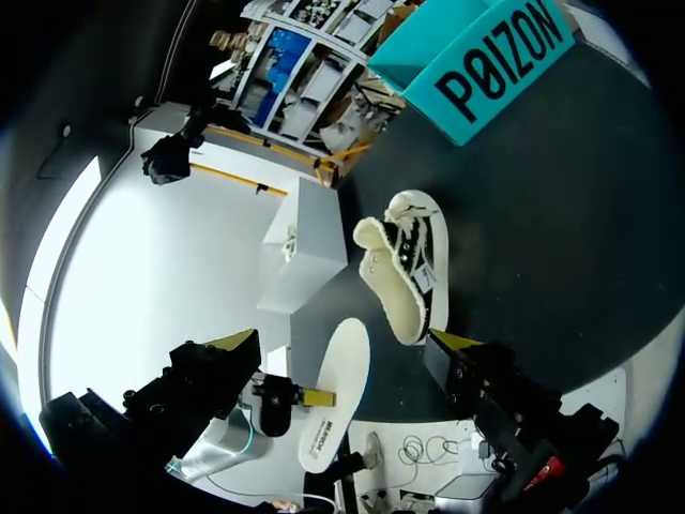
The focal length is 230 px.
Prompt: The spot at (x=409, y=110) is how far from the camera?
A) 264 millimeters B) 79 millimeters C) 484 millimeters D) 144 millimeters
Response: C

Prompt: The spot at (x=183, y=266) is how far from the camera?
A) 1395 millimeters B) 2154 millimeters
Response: A

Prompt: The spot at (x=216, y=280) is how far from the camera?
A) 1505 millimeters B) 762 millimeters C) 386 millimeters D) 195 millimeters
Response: A

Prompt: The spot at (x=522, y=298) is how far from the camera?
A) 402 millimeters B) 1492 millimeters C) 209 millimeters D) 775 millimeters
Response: C

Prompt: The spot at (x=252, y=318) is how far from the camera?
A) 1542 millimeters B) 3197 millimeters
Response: A

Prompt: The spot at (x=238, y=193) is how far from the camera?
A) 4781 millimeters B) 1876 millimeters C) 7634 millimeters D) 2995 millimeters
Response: B

